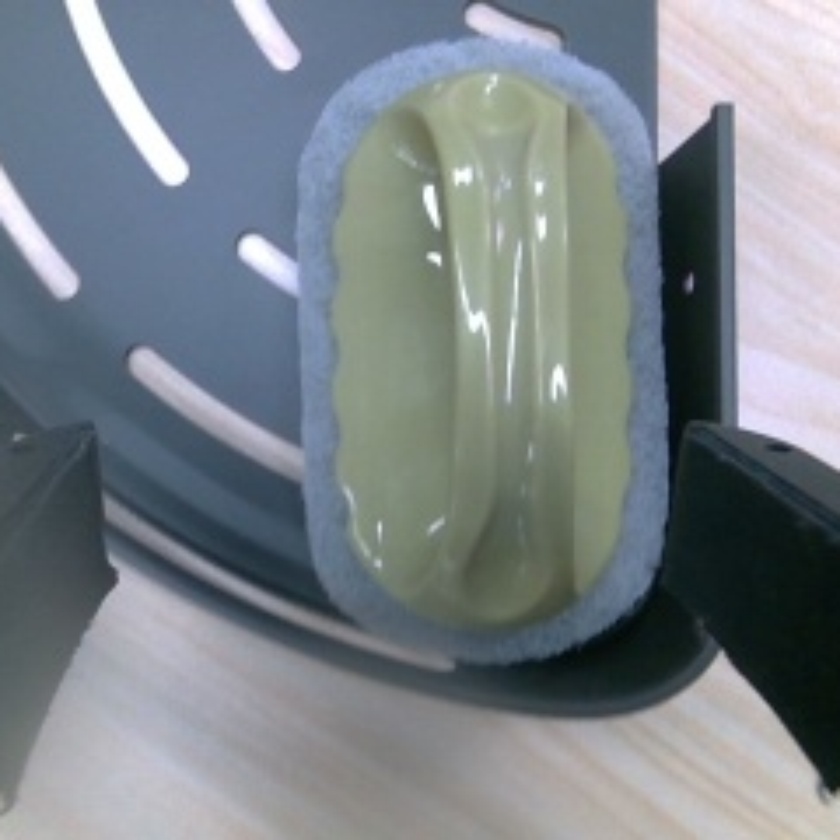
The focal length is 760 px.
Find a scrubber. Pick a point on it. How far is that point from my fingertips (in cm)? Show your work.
Where the fingertips would meet: at (377, 463), depth ≈ 11.2 cm
Scrubber: at (481, 278), depth ≈ 14.8 cm
Ahead = object depth - fingertip depth = 14.8 - 11.2 = 3.6 cm
Right of the fingertips ≈ 2.3 cm
Down from the fingertips ≈ -3.4 cm
Total distance = √(ahead² + right² + down²) = √(3.6² + 2.3² + (-3.4)²) = 5.5 cm
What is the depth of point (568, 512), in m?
0.152
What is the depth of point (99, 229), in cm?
19.6
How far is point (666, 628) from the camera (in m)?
0.163
